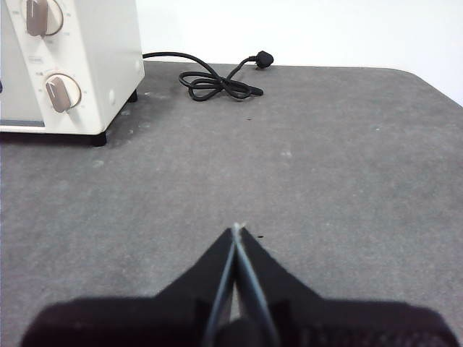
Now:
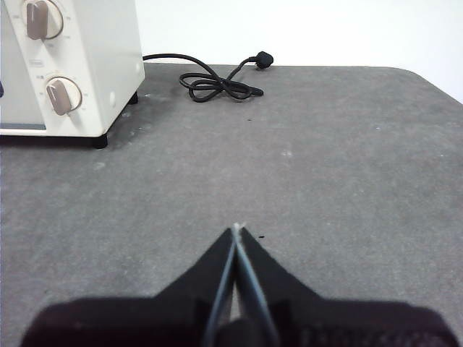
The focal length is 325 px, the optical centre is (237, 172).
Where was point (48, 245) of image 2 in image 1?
[46, 243]
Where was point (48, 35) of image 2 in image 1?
[47, 32]
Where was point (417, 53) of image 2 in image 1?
[417, 55]
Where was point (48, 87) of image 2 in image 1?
[48, 84]
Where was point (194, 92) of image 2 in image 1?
[194, 91]
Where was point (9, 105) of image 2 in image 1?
[9, 102]
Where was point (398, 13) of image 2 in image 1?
[398, 14]
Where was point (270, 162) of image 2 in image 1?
[269, 162]
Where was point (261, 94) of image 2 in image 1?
[261, 94]
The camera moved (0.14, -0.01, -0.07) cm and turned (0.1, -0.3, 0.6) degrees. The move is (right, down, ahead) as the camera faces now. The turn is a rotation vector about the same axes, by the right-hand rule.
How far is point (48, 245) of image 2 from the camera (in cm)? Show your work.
In image 1: (46, 243)
Lens distortion: small
Without the rotation = (46, 243) rotated by (-0.1, 0.3, -0.6) degrees = (49, 245)
Parallax in x = 49 − 48 = 1 px, too small to triangulate
Depth by eye ≈ 27.6 cm
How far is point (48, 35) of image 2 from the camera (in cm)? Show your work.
In image 1: (47, 32)
Lens distortion: small
Without the rotation = (47, 32) rotated by (-0.1, 0.3, -0.6) degrees = (48, 35)
Parallax in x = 48 − 48 = 0 px, too small to triangulate
Depth by eye ≈ 30.8 cm
